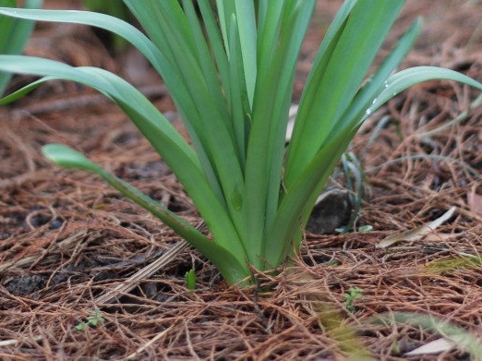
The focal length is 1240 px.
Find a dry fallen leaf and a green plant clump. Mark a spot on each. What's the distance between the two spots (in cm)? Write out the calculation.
Dry fallen leaf: pixel (417, 230), depth ≈ 81.9 cm
Green plant clump: pixel (247, 50), depth ≈ 75.7 cm
Offset in the image plane ≈ 16.4 cm
Depth offset = 81.9 − 75.7 = 6.2 cm
Straight-line distance = √(offset in the image plane² + depth offset²) = √(16.4² + 6.2²) = 17.5 cm
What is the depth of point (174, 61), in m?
0.720
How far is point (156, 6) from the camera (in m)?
0.712
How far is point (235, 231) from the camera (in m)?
0.745
